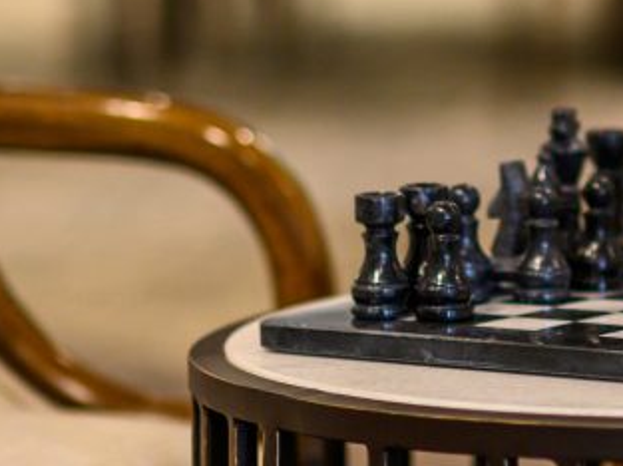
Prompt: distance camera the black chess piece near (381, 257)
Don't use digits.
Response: Five feet.

